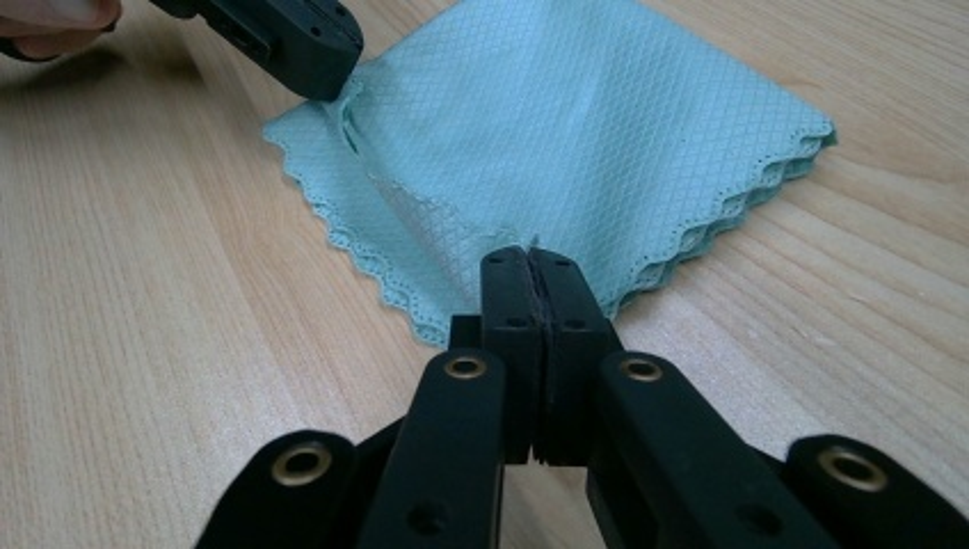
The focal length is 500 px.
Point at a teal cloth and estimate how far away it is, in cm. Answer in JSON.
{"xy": [554, 126], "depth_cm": 14.3}
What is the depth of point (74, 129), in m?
0.188
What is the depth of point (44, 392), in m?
0.129
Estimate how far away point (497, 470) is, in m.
0.052
